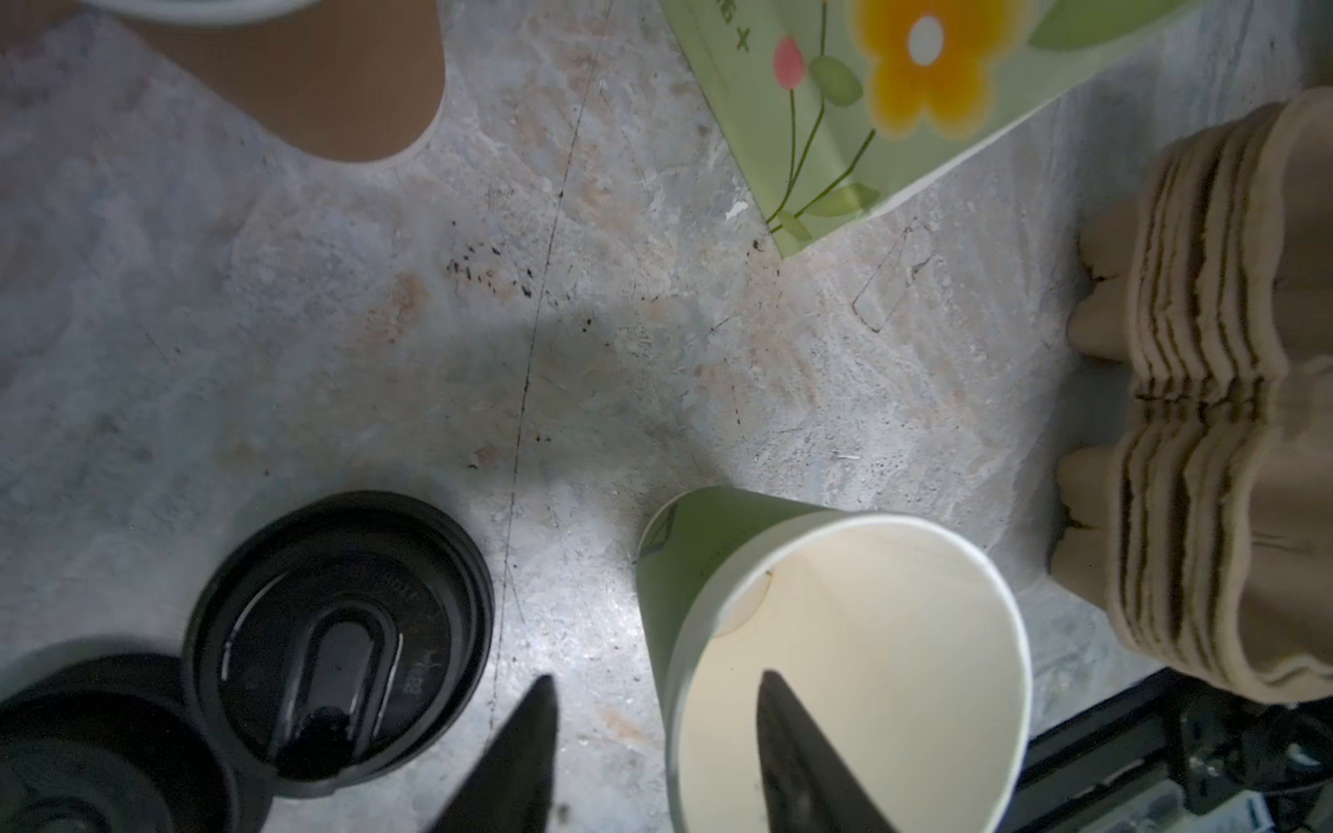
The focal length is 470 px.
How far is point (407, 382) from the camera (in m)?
0.176
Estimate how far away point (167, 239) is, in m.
0.157
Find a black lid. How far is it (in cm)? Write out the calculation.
Location: (339, 626)
Edge pixels: (260, 532), (425, 747)
Size in the image = √((425 - 260)² + (747 - 532)²) = 271 px
Physical size ≈ 8.6 cm
Distance = focal length × physical size / size in the image = 470 × 8.6 / 271 = 14.9 cm
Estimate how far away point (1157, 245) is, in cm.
18.8
